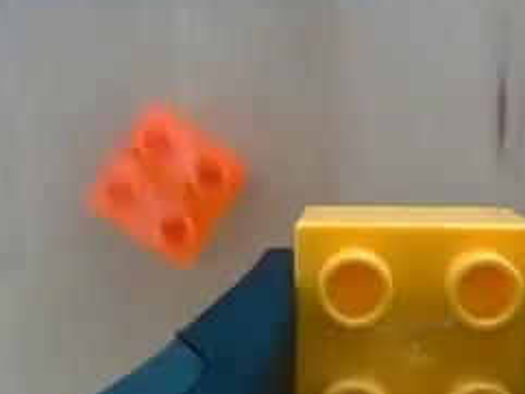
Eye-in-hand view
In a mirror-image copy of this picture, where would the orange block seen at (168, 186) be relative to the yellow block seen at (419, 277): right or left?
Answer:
right
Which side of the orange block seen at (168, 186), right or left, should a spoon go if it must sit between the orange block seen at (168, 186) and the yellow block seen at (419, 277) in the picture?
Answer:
right
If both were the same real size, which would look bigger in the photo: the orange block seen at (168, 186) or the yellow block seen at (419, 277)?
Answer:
the yellow block
